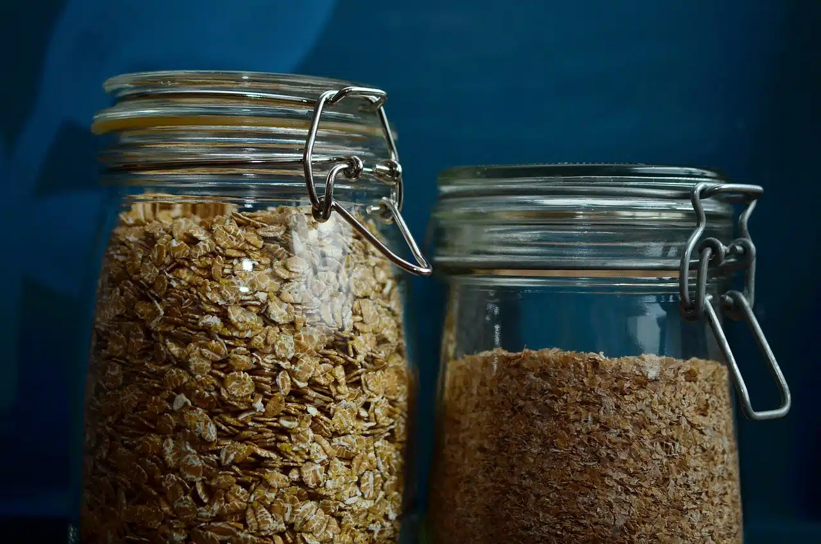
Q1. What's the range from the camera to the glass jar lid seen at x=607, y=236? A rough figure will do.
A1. 41 centimeters

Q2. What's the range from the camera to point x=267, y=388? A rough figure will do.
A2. 38 centimeters

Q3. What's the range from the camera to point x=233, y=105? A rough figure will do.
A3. 40 centimeters

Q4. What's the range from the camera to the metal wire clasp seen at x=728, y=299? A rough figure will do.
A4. 42 centimeters

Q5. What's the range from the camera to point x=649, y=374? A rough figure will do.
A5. 40 centimeters

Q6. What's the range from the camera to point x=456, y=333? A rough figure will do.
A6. 44 centimeters

